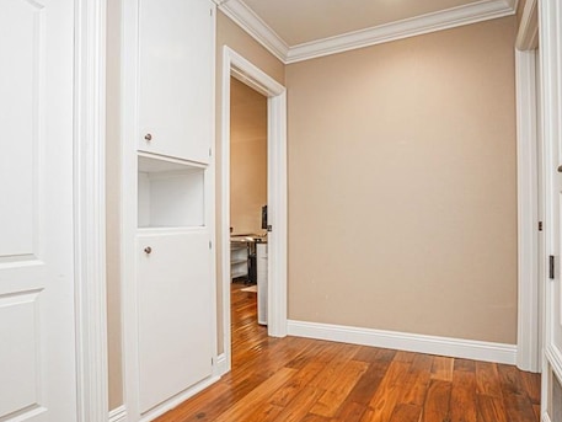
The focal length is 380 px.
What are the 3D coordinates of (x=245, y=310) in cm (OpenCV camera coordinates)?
(-41, 112, 417)

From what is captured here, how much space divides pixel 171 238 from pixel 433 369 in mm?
1936

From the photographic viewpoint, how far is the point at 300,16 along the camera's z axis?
2.84 m

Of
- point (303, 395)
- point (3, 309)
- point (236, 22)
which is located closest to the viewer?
point (3, 309)

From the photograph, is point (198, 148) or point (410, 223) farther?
point (410, 223)

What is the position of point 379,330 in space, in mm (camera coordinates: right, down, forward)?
(784, 961, 3025)

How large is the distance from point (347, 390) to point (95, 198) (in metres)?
1.74

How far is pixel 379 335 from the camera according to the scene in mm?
3017

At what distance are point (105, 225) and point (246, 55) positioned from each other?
1.78 m

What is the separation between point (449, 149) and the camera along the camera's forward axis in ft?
9.33

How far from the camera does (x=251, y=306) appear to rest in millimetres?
4347

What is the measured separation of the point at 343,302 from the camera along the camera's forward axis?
3155mm

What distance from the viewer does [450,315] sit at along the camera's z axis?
282cm

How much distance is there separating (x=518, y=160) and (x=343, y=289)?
61.8 inches

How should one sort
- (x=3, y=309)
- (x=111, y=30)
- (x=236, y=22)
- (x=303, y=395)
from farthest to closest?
(x=236, y=22) > (x=303, y=395) > (x=111, y=30) > (x=3, y=309)

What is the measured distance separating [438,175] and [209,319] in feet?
6.42

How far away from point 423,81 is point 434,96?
0.15 metres

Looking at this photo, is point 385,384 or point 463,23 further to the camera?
point 463,23

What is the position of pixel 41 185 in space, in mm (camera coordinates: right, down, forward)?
(-995, -106, 1524)

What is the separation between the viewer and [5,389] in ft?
4.53

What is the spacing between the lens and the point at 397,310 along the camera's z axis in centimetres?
297

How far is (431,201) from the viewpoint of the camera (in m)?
2.89

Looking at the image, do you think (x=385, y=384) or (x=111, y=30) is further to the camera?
(x=385, y=384)
